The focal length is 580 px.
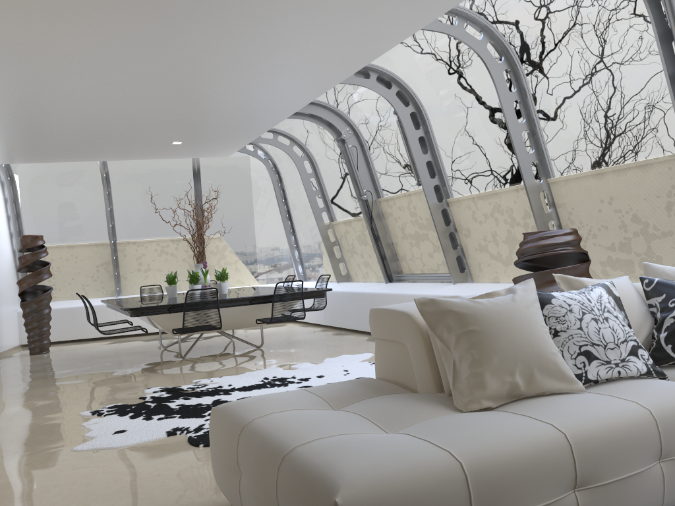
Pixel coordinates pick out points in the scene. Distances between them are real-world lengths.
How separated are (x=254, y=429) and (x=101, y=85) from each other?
14.1ft

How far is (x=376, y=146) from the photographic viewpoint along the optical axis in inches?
310

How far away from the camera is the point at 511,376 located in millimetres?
2395

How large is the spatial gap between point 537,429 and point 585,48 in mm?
3829

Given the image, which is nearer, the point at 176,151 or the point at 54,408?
the point at 54,408

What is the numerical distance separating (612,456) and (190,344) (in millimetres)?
7392

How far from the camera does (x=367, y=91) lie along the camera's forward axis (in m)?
7.18

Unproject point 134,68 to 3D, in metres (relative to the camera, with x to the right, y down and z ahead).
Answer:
(-1.76, -1.60, 5.07)

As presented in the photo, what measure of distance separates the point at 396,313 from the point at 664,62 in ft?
8.96

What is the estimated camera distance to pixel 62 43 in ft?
14.5

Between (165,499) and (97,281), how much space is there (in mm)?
8515

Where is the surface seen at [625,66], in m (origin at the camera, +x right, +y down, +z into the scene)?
(2.25, -1.46, 4.57)

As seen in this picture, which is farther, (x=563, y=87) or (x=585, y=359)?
(x=563, y=87)

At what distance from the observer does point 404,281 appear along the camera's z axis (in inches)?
321

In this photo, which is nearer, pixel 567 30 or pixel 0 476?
pixel 0 476

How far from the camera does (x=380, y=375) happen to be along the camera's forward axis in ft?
10.4

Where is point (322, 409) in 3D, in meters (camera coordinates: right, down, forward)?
(-0.07, 0.70, 2.60)

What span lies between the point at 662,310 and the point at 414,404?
1.43 m

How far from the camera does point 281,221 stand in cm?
1119

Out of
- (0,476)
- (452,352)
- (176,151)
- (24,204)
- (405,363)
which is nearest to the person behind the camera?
(452,352)

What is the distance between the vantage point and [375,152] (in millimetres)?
7961

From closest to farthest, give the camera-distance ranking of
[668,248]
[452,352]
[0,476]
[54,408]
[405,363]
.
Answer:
[452,352] < [405,363] < [0,476] < [668,248] < [54,408]

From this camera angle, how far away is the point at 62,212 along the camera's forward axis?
10243mm
